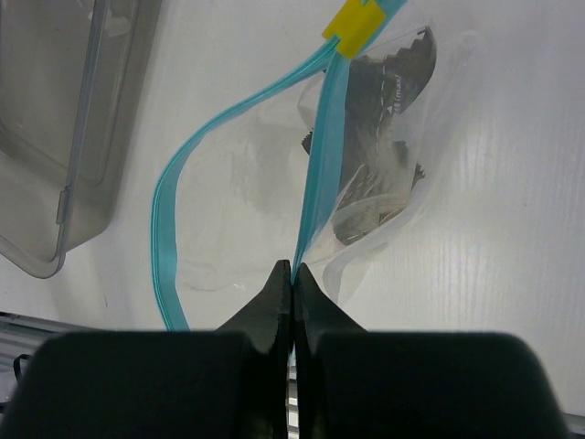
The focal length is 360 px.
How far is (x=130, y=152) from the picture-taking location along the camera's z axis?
1.250ft

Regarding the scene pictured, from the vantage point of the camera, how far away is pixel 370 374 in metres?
0.03

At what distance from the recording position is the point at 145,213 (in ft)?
1.30

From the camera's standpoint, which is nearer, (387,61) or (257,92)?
(387,61)

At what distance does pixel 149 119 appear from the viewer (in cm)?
36.1

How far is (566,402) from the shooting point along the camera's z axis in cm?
28.6

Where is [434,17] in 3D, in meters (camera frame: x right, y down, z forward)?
(0.098, -0.145, 0.249)

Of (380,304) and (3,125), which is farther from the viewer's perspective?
(3,125)

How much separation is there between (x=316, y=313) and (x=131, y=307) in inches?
16.68

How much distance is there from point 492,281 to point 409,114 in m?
0.15

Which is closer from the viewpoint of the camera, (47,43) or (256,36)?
(256,36)

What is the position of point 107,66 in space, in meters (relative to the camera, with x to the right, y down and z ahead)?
(-0.192, -0.160, 0.361)

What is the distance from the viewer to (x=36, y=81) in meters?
0.40

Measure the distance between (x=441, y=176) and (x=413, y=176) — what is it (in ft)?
0.07

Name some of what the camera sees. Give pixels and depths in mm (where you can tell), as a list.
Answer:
- zip-top bag (233, 197): 354 mm
- zipper (315, 165)

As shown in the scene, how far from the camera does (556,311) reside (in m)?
0.27

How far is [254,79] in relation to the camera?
31.0 centimetres

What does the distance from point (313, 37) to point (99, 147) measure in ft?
0.87
